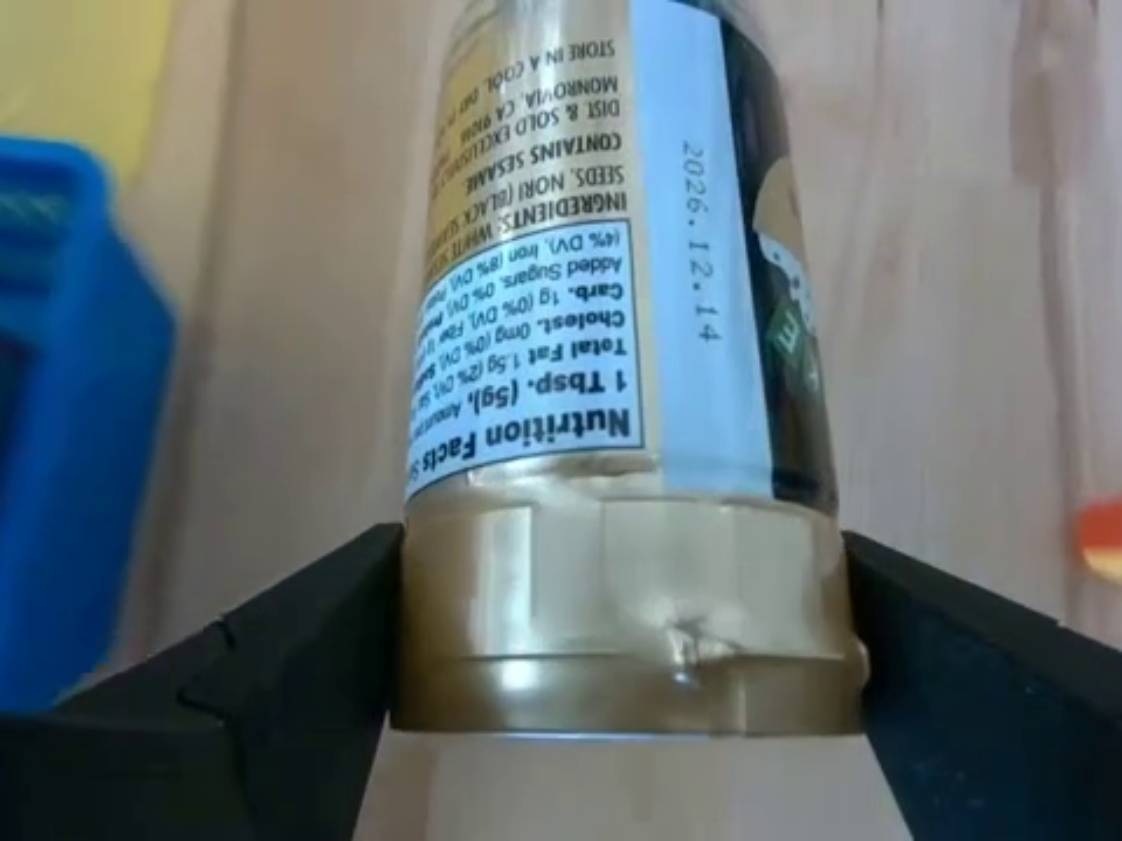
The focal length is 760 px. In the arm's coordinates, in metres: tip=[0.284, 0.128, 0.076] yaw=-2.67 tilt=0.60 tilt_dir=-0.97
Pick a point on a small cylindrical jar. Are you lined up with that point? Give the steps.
Small cylindrical jar: at (615, 400)
Where the gripper would land if lowered straight down: (615, 561)
Offset right in the image ~ 0.000 m
Offset up in the image ~ 0.016 m
Image right, in the arm's axes = (cos(yaw), sin(yaw)) = (cos(-2.67), sin(-2.67)) = (-0.891, -0.454)
Image up, in the arm's axes = (-sin(yaw), cos(yaw)) = (0.454, -0.891)
Move = offset right * image right + offset up * image up = 0.000 * (-0.891, -0.454) + 0.016 * (0.454, -0.891) = (0.007, -0.014) m
Target = tip + move = (0.284, 0.128) + (0.007, -0.014) = (0.291, 0.114) m
Distance to move = sqrt(0.007**2 + (-0.014)**2) = 0.016 m
Lined up (within 0.02 m)? 0.016 < 0.02, so yes
